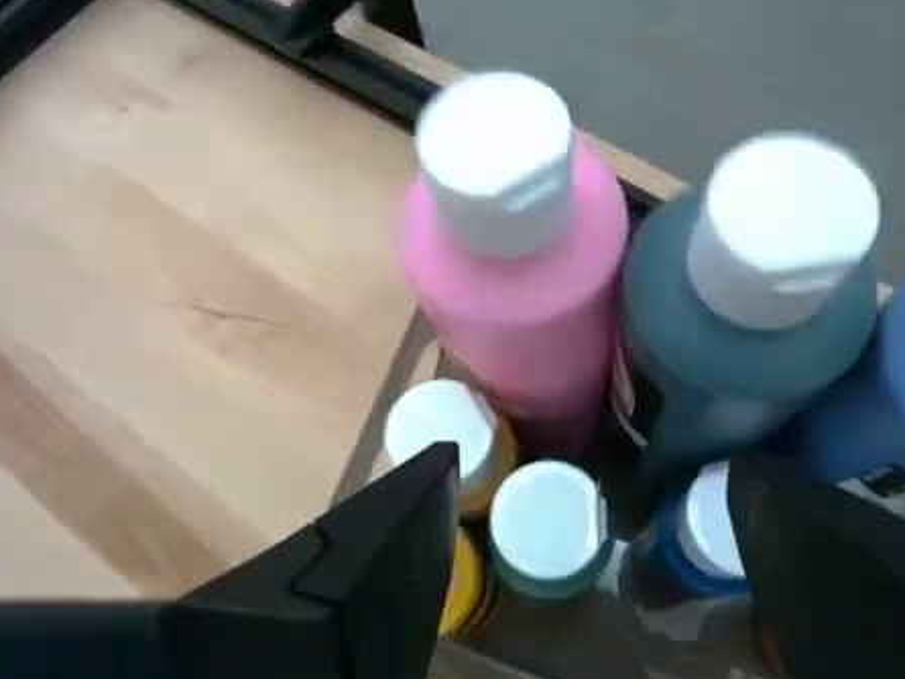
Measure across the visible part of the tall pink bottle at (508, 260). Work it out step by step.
Actual size ≈ 4.6 cm
Opposite edges: (399, 247), (617, 273)
Size in pixels = √((617 − 399)² + (273 − 247)²) = 220 px
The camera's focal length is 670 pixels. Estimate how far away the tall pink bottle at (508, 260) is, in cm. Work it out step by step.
Depth = focal length × actual size ÷ size in pixels = 670 × 4.6 ÷ 220 = 14.0 cm
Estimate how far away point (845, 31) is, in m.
1.40
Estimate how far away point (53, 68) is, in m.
0.35
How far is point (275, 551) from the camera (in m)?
0.07
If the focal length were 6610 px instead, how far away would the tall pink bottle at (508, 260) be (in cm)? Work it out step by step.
Depth = focal length × actual size ÷ size in pixels = 6610 × 4.6 ÷ 220 = 138.2 cm
